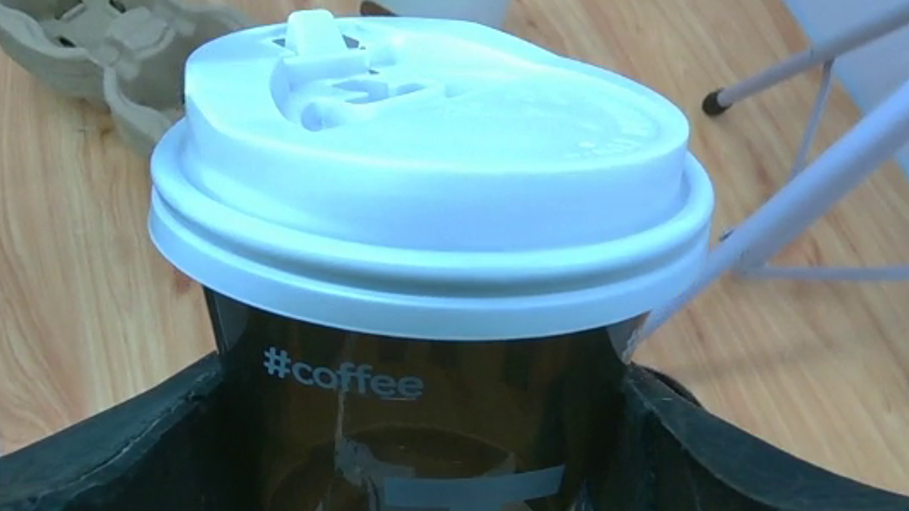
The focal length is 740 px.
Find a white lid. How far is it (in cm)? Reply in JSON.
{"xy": [429, 183], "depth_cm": 8.2}
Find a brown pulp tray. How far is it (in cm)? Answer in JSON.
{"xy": [87, 14], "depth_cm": 49.8}
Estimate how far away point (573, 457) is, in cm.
11.3
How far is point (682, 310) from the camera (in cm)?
52.6
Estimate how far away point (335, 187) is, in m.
0.084
